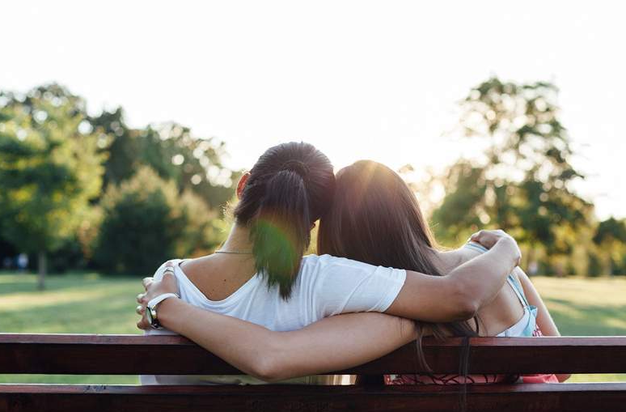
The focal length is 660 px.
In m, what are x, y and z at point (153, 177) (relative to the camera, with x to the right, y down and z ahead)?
(-10.29, -1.82, 42.34)

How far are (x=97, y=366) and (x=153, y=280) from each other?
0.48m

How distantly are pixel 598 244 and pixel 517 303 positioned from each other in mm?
37733

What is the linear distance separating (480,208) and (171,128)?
1419 inches

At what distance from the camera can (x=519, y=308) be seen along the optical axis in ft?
8.44

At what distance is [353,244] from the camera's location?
7.78ft

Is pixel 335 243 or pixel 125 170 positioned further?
pixel 125 170

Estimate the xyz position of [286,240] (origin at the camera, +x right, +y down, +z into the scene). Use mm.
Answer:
(-86, 114, 2141)

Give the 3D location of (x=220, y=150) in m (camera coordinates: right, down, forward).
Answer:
(-8.94, -5.31, 63.37)

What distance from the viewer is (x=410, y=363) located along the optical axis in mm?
2011

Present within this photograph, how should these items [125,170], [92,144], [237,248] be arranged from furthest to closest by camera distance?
1. [125,170]
2. [92,144]
3. [237,248]

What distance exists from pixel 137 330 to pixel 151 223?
28820 mm

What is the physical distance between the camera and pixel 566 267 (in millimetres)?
67111

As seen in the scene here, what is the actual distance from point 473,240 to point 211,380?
116 centimetres

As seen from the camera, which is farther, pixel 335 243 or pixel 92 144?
pixel 92 144

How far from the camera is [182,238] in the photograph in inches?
1635

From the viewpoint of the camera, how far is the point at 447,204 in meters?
33.8

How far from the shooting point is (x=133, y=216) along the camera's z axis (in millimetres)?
40554

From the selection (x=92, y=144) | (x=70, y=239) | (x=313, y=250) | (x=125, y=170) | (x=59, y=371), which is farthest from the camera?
(x=125, y=170)

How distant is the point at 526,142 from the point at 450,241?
21.8ft

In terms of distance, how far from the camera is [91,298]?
21.9m

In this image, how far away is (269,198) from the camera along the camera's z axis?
2190mm

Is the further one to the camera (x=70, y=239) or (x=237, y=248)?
(x=70, y=239)
